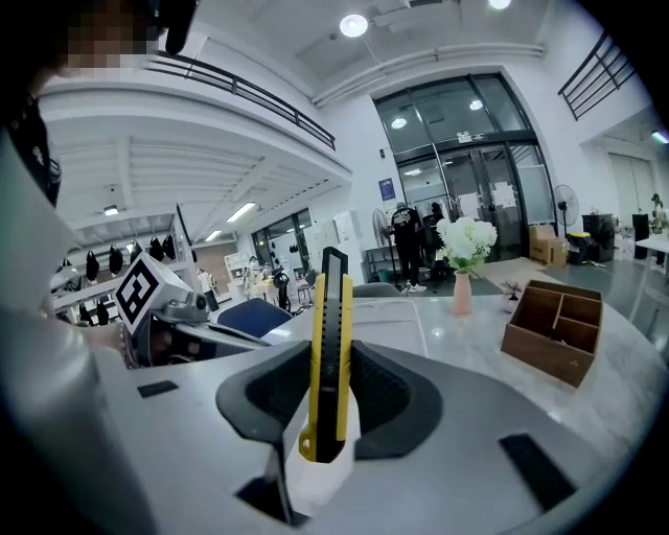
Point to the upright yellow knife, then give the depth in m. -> (329, 335), 0.11 m
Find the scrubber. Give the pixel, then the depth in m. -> I can't answer that: there isn't a scrubber in the photo.
